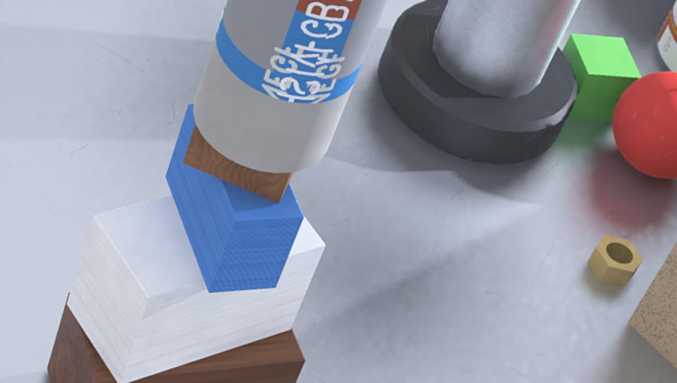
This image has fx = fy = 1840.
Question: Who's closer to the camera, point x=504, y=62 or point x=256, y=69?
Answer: point x=256, y=69

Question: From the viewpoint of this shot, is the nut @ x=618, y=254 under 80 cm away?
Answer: no

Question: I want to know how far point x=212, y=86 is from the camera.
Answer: 74.7 cm

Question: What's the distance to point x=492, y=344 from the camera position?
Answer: 99.9 cm

